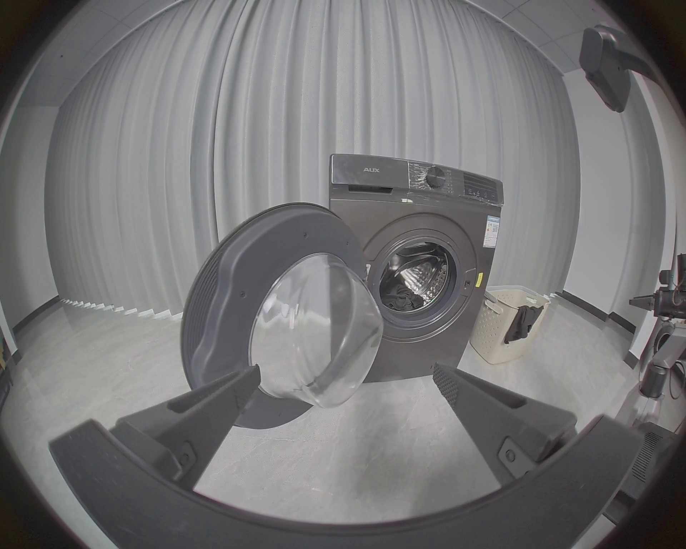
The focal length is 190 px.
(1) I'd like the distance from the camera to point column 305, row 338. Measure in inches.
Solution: The depth is 10.2 inches.
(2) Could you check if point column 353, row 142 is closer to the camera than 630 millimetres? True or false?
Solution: false
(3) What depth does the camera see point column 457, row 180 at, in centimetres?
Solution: The camera is 47.3 centimetres from point column 457, row 180.
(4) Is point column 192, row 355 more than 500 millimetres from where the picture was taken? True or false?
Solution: false
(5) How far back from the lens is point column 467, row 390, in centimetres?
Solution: Depth: 6.7 centimetres.
